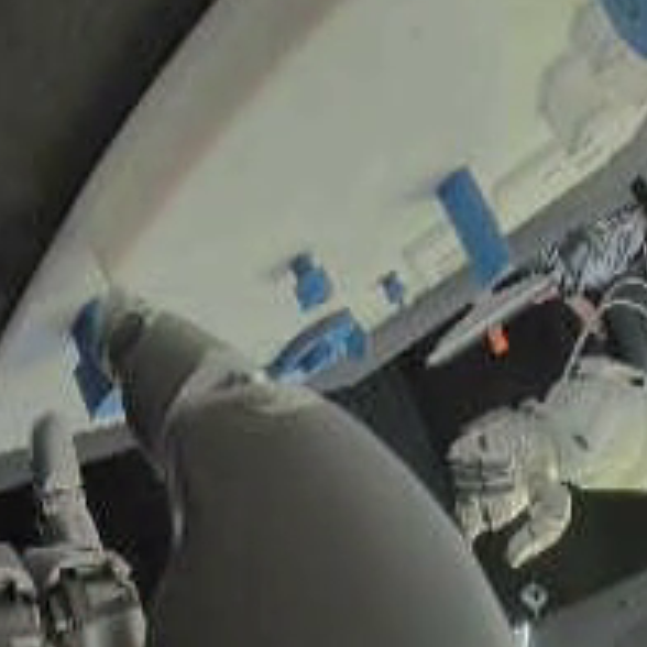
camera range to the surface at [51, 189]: 9.2 centimetres.
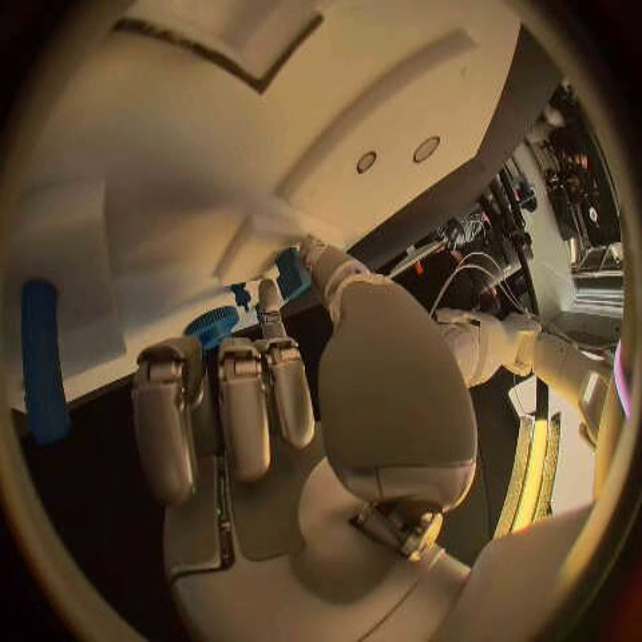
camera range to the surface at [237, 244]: 9.4 centimetres.
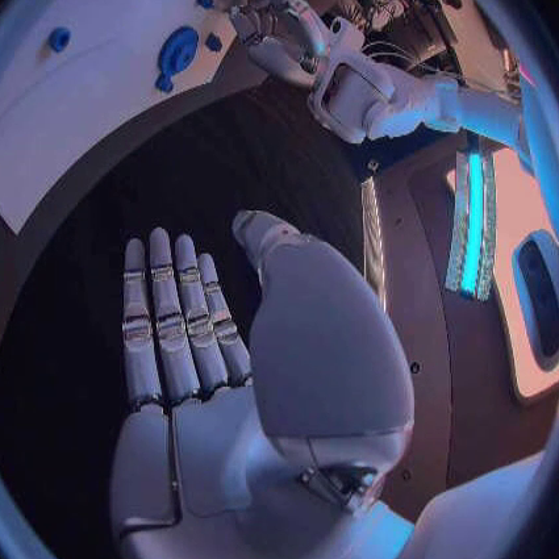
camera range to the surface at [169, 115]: 24.2 centimetres.
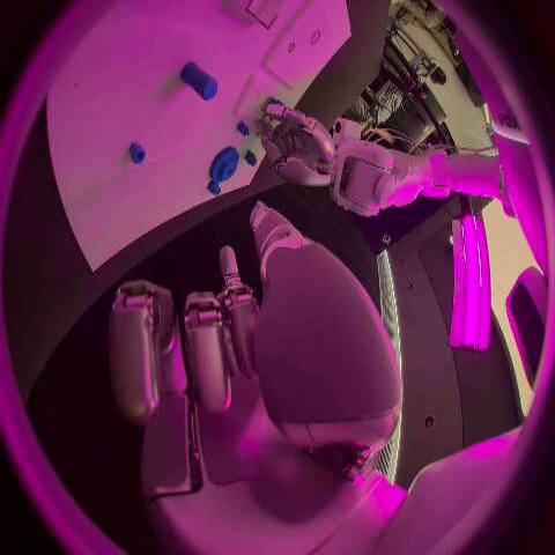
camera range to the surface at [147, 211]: 17.1 centimetres.
